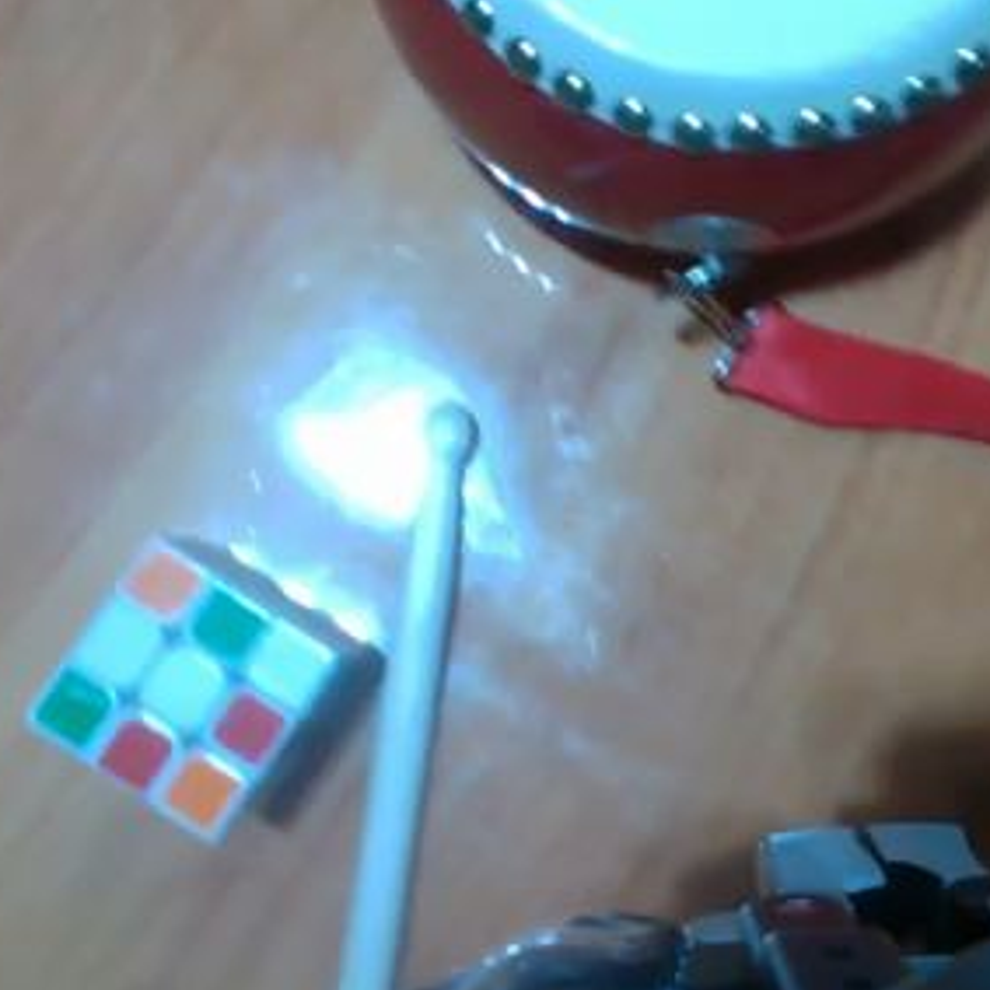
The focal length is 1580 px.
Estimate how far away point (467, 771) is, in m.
0.462
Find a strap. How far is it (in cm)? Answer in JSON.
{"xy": [830, 376], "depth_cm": 45.0}
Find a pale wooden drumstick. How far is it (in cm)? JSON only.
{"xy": [449, 428], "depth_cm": 45.2}
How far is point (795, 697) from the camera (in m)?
0.464
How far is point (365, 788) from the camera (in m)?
0.462
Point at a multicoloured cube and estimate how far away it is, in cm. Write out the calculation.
Pixel: (208, 683)
Edge pixels: (138, 794), (276, 587)
Size in the image = √((276 - 138)² + (794 - 587)²) = 249 px
Real size ≈ 6.2 cm
Distance = focal length · real size / size in the image = 1580 · 6.2 / 249 = 39.3 cm
